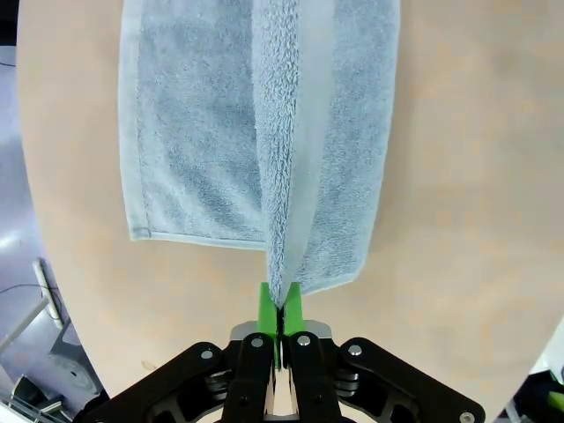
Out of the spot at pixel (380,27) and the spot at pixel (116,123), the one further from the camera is the spot at pixel (116,123).
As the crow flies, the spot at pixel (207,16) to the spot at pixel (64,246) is 25.3 cm.
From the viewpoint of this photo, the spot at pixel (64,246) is 27.2 cm away.
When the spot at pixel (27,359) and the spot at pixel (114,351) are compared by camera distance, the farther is the spot at pixel (27,359).
